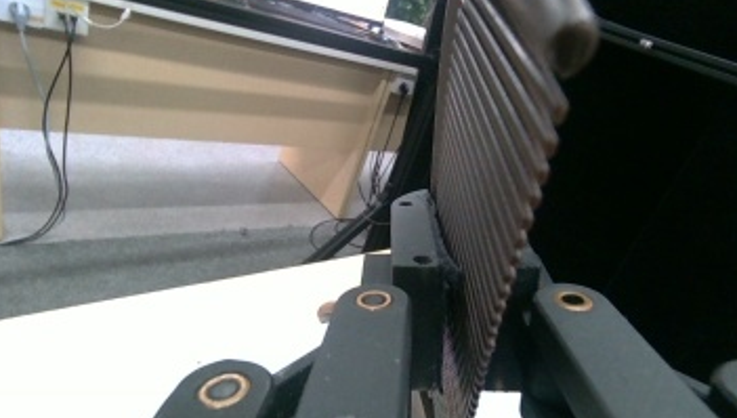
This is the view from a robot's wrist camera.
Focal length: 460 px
**Depth of the point at column 729, row 91 from the viewer?
[A] 144.7 centimeters
[B] 90.6 centimeters**
[B]

**In this picture, how far from the camera is the point at column 139, row 406?
[A] 6.0 centimeters
[B] 28.8 centimeters
[C] 13.2 centimeters
[D] 2.8 centimeters**
[B]

**Give me the range from the camera to the point at column 297, row 11.
[A] 162.7 centimeters
[B] 34.9 centimeters
[C] 75.3 centimeters
[D] 351.4 centimeters**
[A]

**Estimate the camera's range to the point at column 488, row 305.
[A] 3.9 centimeters
[B] 7.0 centimeters**
[B]

**Out of the point at column 185, row 40 and the point at column 370, row 185, which is closer in?
[A] the point at column 370, row 185
[B] the point at column 185, row 40**
[B]

**Camera-to-point at column 61, row 316 range?
[A] 49.7 centimeters
[B] 35.2 centimeters
[C] 70.3 centimeters**
[B]

